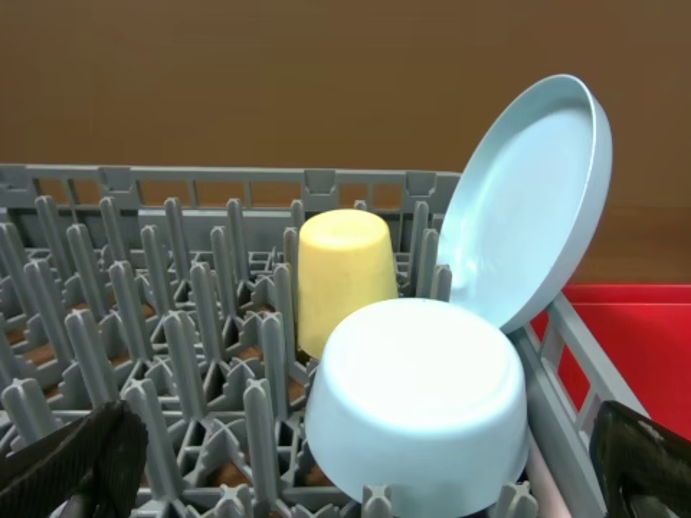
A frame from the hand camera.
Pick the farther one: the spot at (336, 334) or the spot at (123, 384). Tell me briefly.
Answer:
Probably the spot at (123, 384).
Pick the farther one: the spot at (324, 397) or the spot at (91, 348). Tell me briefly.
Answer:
Probably the spot at (91, 348).
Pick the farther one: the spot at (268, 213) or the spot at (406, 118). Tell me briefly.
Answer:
Probably the spot at (406, 118).
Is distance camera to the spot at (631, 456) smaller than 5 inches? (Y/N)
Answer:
Y
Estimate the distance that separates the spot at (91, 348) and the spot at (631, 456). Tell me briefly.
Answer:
Roughly 10.5 inches in a straight line.
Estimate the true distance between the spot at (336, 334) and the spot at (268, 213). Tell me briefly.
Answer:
Around 8.9 inches.
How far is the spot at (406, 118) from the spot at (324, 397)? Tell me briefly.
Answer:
Approximately 16.8 inches.
